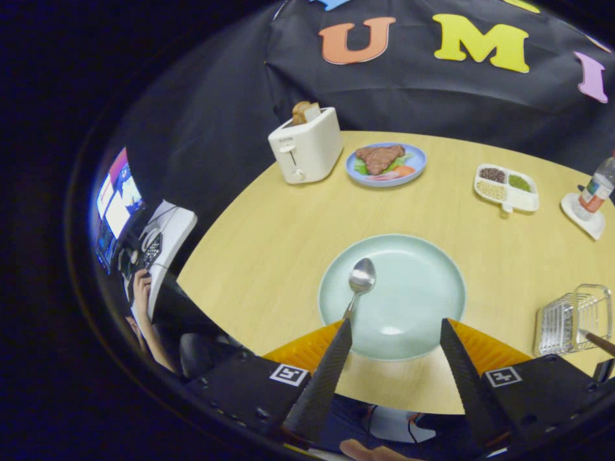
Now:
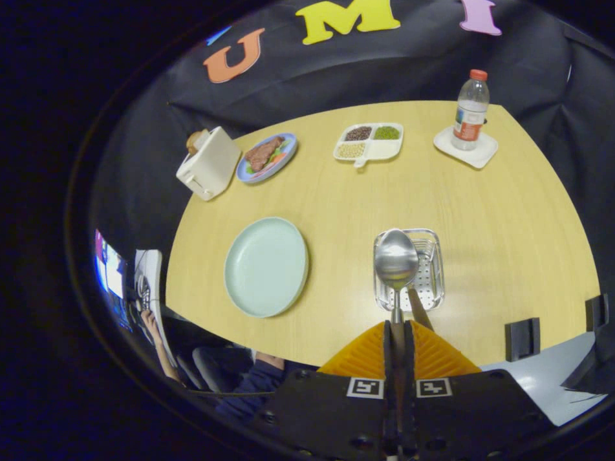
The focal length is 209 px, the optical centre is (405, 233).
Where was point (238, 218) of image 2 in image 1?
[340, 221]
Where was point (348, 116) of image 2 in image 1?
[471, 151]
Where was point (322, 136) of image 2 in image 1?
[450, 164]
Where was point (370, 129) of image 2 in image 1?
[504, 174]
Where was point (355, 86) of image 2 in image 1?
[476, 122]
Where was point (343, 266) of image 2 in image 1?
[495, 314]
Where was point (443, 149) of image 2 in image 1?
[569, 214]
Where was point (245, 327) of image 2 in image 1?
hidden
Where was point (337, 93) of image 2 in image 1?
[456, 123]
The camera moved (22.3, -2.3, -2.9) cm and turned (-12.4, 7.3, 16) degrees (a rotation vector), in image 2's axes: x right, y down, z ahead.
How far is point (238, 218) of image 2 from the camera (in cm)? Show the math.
Same point in image 1: (340, 221)
Lens distortion: too large to triangulate
Depth ≈ 39.1 cm
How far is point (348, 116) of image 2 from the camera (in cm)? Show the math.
Same point in image 1: (471, 151)
Lens distortion: too large to triangulate
Depth ≈ 56.1 cm
